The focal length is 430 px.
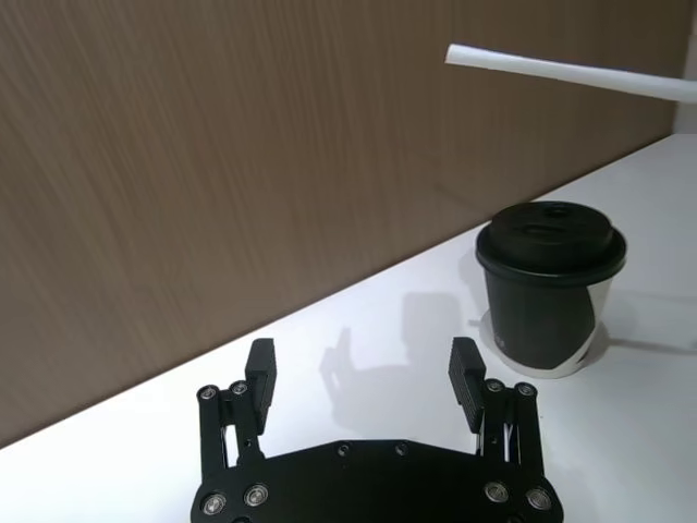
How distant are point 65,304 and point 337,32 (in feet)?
0.935

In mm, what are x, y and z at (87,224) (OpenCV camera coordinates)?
(-180, -21, 293)

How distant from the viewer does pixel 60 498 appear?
0.265 metres

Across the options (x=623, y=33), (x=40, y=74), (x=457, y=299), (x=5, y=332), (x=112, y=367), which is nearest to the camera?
(x=40, y=74)

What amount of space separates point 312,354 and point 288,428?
72mm

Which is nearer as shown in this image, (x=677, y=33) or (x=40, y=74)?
(x=40, y=74)

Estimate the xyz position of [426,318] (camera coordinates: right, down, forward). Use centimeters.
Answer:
(6.4, 5.4, 36.2)

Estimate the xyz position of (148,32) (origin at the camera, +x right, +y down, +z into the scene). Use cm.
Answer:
(-12.9, -14.3, 27.3)

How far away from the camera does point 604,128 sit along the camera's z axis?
56.6cm

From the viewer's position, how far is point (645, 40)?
0.549m

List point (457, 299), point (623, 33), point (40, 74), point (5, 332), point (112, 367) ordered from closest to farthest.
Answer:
1. point (40, 74)
2. point (5, 332)
3. point (112, 367)
4. point (457, 299)
5. point (623, 33)

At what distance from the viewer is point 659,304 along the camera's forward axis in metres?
0.335

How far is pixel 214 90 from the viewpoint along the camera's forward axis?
30.4cm

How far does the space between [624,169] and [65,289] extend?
654 millimetres

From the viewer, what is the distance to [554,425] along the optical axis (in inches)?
9.94

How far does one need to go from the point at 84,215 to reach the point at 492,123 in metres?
0.382

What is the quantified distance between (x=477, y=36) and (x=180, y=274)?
34.1 centimetres

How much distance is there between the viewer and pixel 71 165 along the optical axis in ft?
0.908

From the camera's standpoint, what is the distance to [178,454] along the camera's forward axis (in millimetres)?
281

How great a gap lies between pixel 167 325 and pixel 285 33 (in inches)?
9.57

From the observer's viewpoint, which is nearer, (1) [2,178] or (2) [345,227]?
(1) [2,178]

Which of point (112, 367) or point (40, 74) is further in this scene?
point (112, 367)

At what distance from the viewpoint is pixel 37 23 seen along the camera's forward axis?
0.245 meters
